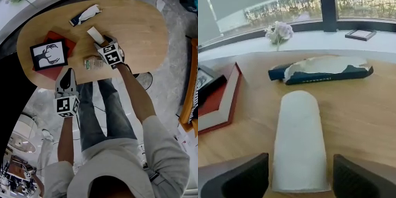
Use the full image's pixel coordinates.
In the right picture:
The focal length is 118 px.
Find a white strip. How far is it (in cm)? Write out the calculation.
Pixel: (299, 130)
Endpoints: (274, 141), (324, 141)
Span in the image = 324 - 274 = 50 px
True span ≈ 4.2 cm
Distance = focal length × true span / span in the image = 118 × 4.2 / 50 = 9.9 cm
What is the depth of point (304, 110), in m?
0.128
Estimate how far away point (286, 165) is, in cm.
8.3
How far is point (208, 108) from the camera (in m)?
0.144
